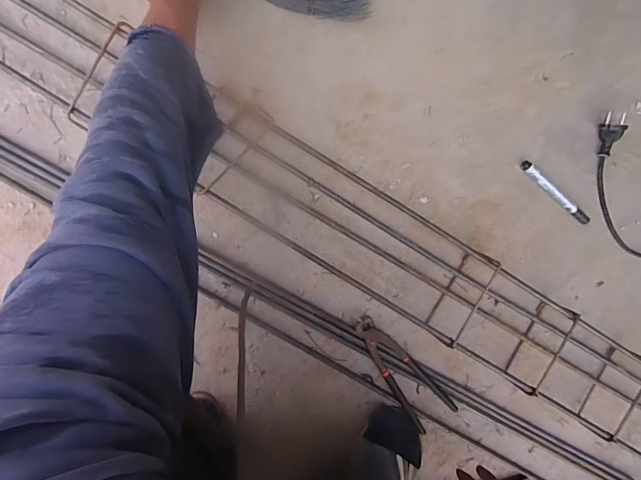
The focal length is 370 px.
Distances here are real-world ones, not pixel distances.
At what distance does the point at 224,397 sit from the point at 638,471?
76.1 centimetres

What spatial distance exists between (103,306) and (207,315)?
0.357 m

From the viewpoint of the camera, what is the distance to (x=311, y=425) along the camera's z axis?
2.029ft

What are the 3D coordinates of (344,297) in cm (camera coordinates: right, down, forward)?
(3.7, 9.0, 58.6)

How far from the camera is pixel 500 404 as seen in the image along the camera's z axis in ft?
2.105

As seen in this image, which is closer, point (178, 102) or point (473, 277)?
point (178, 102)

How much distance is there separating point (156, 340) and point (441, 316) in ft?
1.582

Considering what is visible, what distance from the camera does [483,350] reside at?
0.617 meters

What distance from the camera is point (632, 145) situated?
23.25 inches

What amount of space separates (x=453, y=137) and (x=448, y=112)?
3.9cm

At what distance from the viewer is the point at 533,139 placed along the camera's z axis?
578mm

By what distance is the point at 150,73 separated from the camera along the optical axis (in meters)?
0.325

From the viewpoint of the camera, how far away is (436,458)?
2.130ft

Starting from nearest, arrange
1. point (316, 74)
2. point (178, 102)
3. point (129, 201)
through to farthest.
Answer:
1. point (129, 201)
2. point (178, 102)
3. point (316, 74)

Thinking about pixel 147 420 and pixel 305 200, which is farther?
pixel 305 200

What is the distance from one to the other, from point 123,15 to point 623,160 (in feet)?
2.532

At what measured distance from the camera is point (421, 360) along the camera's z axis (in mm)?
614

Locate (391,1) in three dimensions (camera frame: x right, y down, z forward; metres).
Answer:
(0.102, -0.340, 0.533)

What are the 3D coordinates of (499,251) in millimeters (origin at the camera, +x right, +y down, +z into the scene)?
(284, 18, 595)

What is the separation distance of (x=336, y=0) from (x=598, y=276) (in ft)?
1.954

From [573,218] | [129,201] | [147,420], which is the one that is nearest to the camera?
[147,420]

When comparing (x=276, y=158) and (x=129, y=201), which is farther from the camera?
(x=276, y=158)

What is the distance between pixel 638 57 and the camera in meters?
0.586
